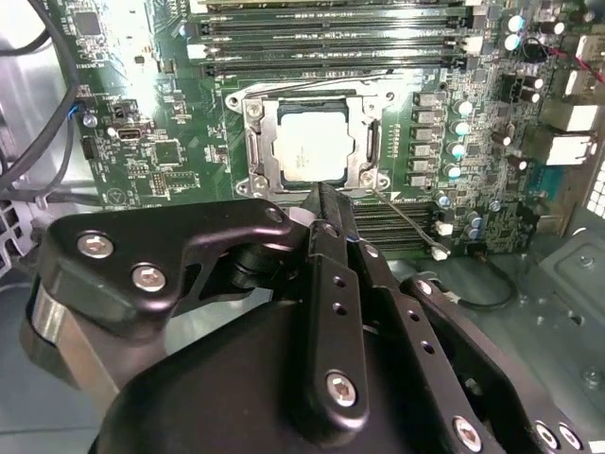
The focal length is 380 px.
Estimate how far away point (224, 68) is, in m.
0.217
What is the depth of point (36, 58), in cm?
22.2
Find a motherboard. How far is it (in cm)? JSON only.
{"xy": [440, 106], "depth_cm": 23.4}
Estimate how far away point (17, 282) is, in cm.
26.8
